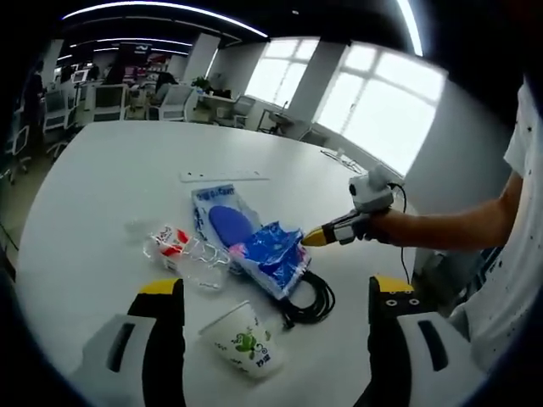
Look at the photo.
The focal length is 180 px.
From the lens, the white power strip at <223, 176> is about 19 inches away.
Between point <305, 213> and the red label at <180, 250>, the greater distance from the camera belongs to point <305, 213>.
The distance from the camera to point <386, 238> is 11 inches.
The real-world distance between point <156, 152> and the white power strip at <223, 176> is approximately 10 inches.
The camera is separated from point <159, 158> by 17 inches.
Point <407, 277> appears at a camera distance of 16 inches.
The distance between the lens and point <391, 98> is 71 inches.
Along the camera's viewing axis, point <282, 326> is 8 inches out.
